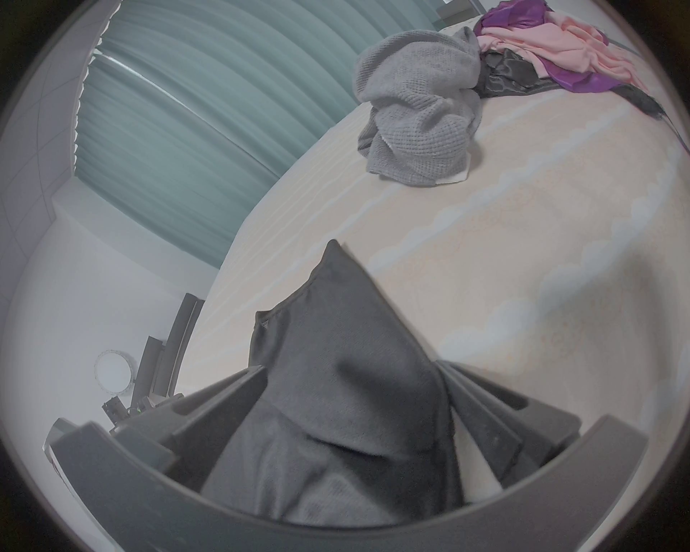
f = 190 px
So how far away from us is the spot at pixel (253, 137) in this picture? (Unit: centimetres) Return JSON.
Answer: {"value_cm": 101.1}
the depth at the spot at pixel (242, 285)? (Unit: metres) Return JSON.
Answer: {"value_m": 0.384}
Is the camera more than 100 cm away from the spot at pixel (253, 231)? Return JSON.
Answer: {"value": false}
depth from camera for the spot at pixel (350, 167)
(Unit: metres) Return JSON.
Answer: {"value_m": 0.285}
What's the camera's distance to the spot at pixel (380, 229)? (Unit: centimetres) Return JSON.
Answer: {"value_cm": 16.0}
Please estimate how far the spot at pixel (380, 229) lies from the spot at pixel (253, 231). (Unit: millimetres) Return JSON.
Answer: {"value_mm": 581}
